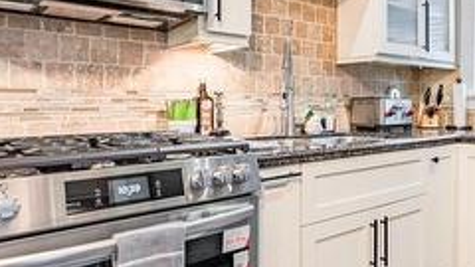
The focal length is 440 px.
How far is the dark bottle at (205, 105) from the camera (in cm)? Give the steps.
Edges: (205, 83), (204, 135)
Physical size ≈ 23.6 cm
Size in the image = √((205 - 204)² + (135 - 83)²) = 52 px
Depth = focal length × physical size / size in the image = 440 × 23.6 / 52 = 199.7 cm
